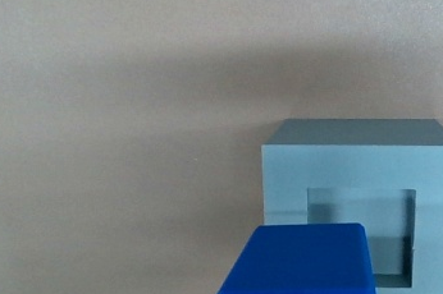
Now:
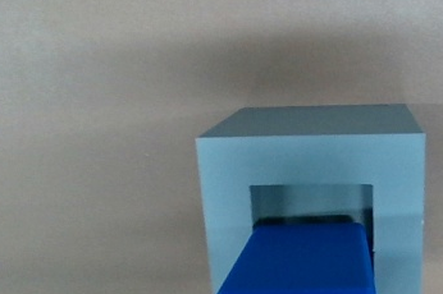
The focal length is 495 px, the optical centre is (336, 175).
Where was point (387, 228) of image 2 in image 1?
[426, 230]
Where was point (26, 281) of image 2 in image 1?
[74, 274]
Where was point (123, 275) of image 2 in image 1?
[166, 270]
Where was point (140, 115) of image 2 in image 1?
[192, 123]
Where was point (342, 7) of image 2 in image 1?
[381, 31]
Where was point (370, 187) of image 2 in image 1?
[413, 192]
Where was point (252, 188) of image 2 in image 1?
[309, 190]
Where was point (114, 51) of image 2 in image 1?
[172, 64]
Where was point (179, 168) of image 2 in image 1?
[225, 172]
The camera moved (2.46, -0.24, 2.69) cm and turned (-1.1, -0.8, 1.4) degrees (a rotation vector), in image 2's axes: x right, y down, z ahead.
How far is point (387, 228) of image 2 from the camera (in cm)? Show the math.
Match in image 1: (426, 230)
Lens distortion: small
Corrected for the turn = (426, 230) rotated by (1.1, 0.8, -1.4) degrees = (434, 218)
Shift in x = 434 − 387 = 47 px
Pixels from centre = 434 − 336 = 98 px
Depth = (focal length × move right − pixels from centre × move ahead) / shift = (495 × 2.46 − 98 × 2.69) / 47 = (1217.7 − 263.62) / 47 = 954.08 / 47 = 20.3 cm
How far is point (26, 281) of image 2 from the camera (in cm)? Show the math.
Match in image 1: (74, 274)
Lens distortion: small
Corrected for the turn = (74, 274) rotated by (1.1, 0.8, -1.4) degrees = (86, 270)
Shift in x = 86 − 26 = 60 px
Pixels from centre = 86 − 336 = -250 px
Depth = (focal length × move right − pixels from centre × move ahead) / shift = (495 × 2.46 − (-250) × 2.69) / 60 = (1217.7 − (-672.5)) / 60 = 1890.2 / 60 = 31.5 cm
